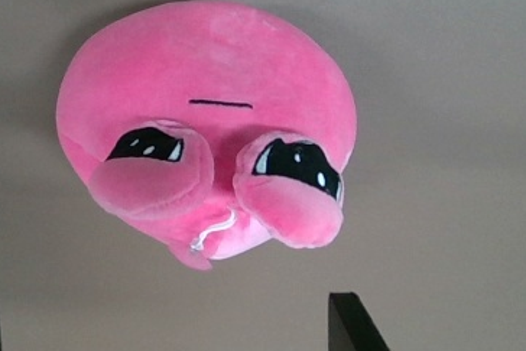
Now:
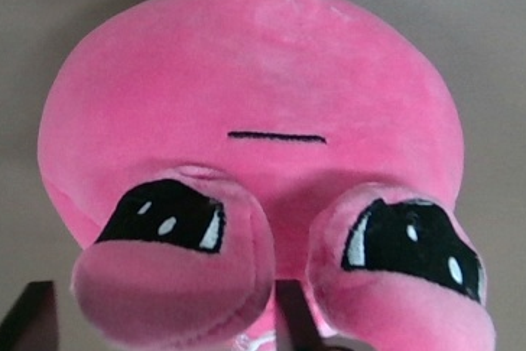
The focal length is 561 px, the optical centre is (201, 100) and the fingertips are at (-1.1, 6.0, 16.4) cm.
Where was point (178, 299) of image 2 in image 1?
[155, 184]
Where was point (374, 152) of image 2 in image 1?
[284, 115]
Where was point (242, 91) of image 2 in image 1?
[199, 74]
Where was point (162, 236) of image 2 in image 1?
[146, 154]
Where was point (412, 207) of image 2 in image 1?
[300, 144]
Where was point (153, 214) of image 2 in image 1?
[140, 145]
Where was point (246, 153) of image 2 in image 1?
[200, 113]
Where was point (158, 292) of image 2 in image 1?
[143, 180]
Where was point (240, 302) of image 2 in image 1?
[190, 187]
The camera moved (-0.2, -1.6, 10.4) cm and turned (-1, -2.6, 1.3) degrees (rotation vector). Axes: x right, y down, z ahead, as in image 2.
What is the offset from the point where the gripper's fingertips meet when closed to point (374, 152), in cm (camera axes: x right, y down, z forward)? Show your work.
In image 1: (284, 115)
Lens distortion: small
Without the rotation = (284, 115) rotated by (1, 2.6, -1.3) degrees = (310, 103)
Disparity in x = 310 - 374 = -64 px
Pixels from centre = 310 - 201 = 109 px
Depth = (focal length * move right - pixels from centre * move ahead) / disparity = (561 * (-0.2) - 109 * 10.4) / (-64) = (-112.2 - 1133.6) / (-64) = -1245.8 / (-64) = 19.5 cm
Right of the camera = (x - centre x) * depth / focal length = (374 - 201) * 19.5 / 561 = 6.0 cm
Down from the camera = (y - centre y) * depth / focal length = (152 - 100) * 19.5 / 561 = 1.8 cm
From the fingertips = (right, down, depth) - fingertips = (6.0, 1.8, 19.5) - (-1.1, 6.0, 16.4) = (7.1, -4.2, 3.1) cm
Between the fingers? no
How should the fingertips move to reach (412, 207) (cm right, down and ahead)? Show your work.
In image 1: (300, 144)
Lens distortion: small
Without the rotation = (300, 144) rotated by (1, 2.6, -1.3) degrees = (327, 132)
Disparity in x = 327 - 412 = -85 px
Pixels from centre = 327 - 201 = 126 px
Depth = (focal length * move right - pixels from centre * move ahead) / disparity = (561 * (-0.2) - 126 * 10.4) / (-85) = (-112.2 - 1310.4) / (-85) = -1422.6 / (-85) = 16.7 cm
Right of the camera = (x - centre x) * depth / focal length = (412 - 201) * 16.7 / 561 = 6.3 cm
Down from the camera = (y - centre y) * depth / focal length = (207 - 100) * 16.7 / 561 = 3.2 cm
From the fingertips = (right, down, depth) - fingertips = (6.3, 3.2, 16.7) - (-1.1, 6.0, 16.4) = (7.4, -2.8, 0.3) cm
Between the fingers? no
